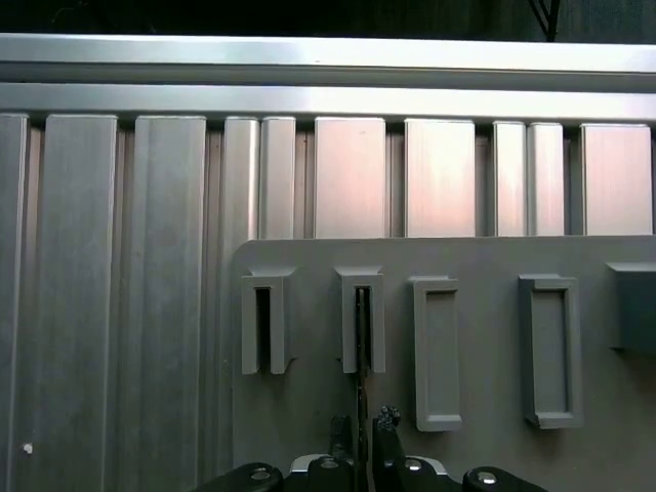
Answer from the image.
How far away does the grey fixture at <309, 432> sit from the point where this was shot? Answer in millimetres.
166 millimetres
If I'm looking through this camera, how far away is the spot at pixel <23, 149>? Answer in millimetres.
177 millimetres
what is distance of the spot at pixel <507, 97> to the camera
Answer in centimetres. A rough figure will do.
18 centimetres
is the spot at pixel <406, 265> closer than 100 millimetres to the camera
no
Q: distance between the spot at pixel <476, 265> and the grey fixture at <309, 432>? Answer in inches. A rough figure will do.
4 inches
